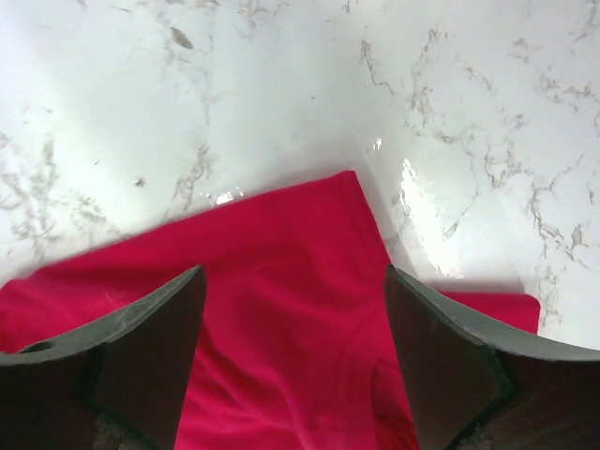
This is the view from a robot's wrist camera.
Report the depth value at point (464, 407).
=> 8 cm
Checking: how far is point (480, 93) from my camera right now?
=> 18 cm
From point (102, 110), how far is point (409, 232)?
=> 18 cm
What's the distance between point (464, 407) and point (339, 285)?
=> 12 cm
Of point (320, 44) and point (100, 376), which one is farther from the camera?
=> point (320, 44)
